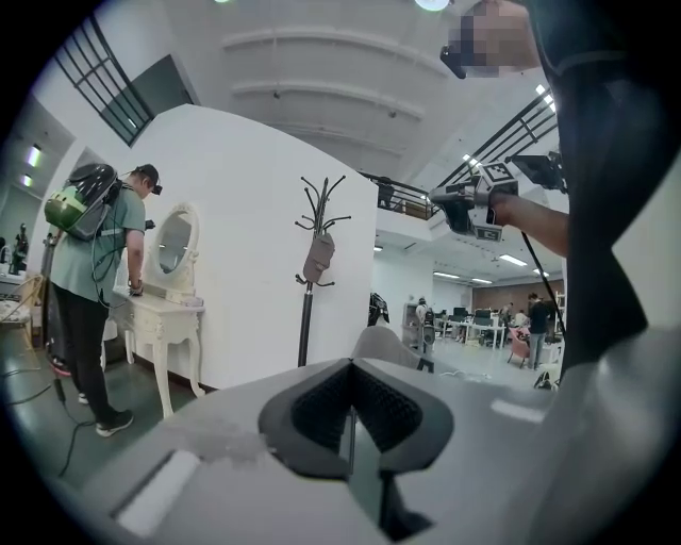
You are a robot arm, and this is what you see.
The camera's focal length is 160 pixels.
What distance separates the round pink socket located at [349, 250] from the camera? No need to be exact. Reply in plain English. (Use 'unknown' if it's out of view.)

unknown

